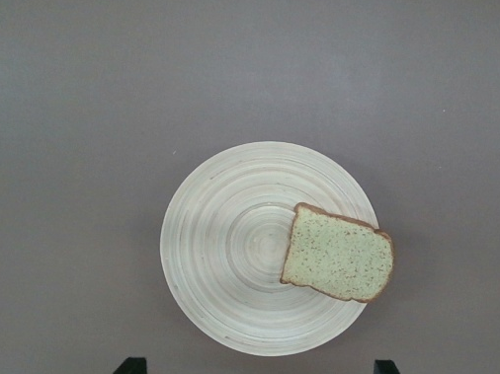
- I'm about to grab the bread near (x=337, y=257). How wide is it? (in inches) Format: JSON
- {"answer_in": 5.5}
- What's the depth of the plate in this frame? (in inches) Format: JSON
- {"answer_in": 21.2}
